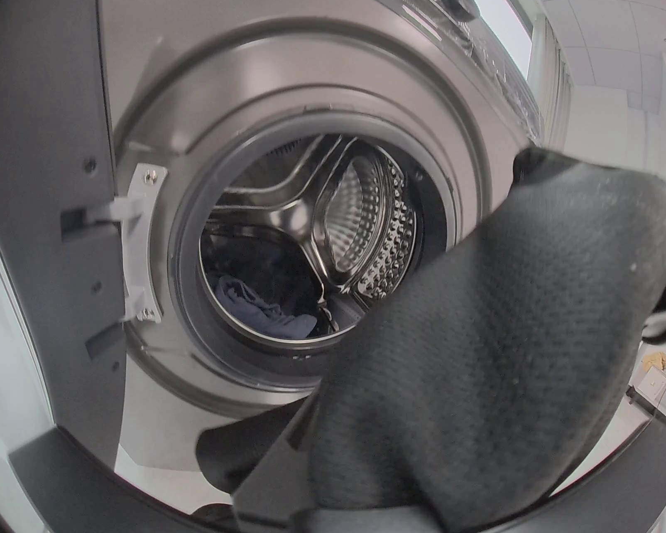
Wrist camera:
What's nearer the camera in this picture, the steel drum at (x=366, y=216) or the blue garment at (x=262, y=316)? blue garment
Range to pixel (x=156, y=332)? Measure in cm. 16.6
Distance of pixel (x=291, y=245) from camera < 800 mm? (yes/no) yes
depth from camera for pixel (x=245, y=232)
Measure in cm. 43.8
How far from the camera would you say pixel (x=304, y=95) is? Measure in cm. 13.1
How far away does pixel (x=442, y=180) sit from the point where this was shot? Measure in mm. 203
